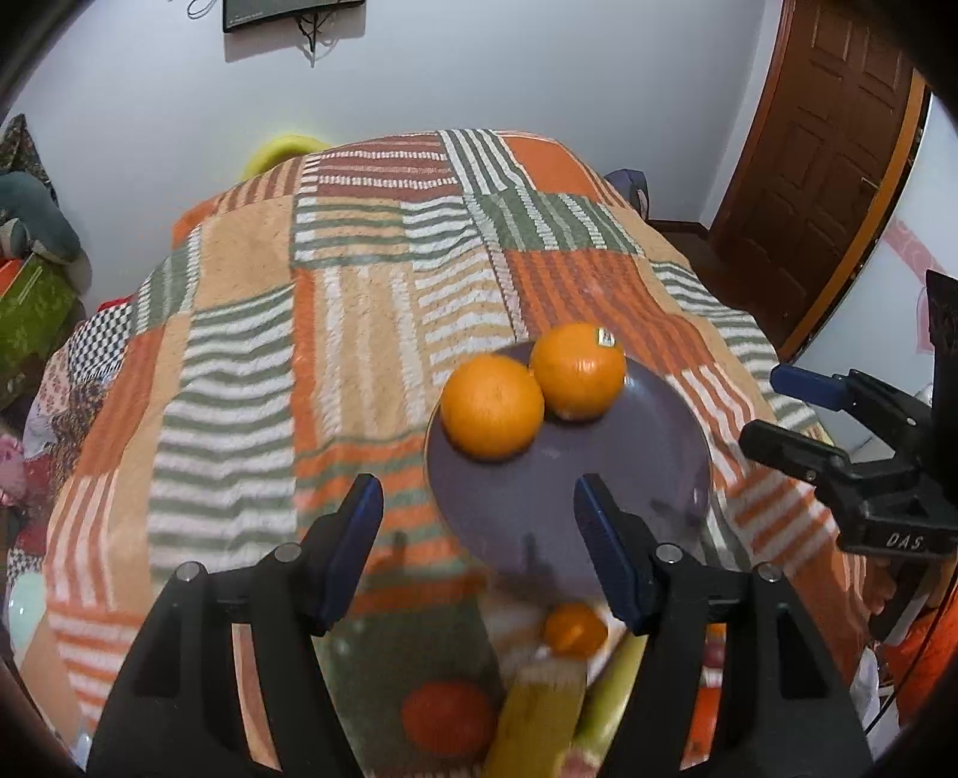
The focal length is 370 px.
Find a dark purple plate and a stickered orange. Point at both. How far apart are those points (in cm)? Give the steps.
Dark purple plate: at (643, 459), depth: about 23.9 cm
Stickered orange: at (578, 370), depth: about 22.5 cm
Difference in the image plane: about 8.1 cm
Depth difference = 23.9 - 22.5 = 1.4 cm
Distance = sqrt(difference in the image plane^2 + depth difference^2) = sqrt(8.1^2 + 1.4^2) = 8.2 cm
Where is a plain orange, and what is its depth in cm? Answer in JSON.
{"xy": [491, 406], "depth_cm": 21.0}
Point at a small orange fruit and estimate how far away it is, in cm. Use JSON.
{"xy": [574, 628], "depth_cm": 15.0}
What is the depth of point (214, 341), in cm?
27.5
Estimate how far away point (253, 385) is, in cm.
26.5
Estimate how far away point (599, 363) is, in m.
0.225
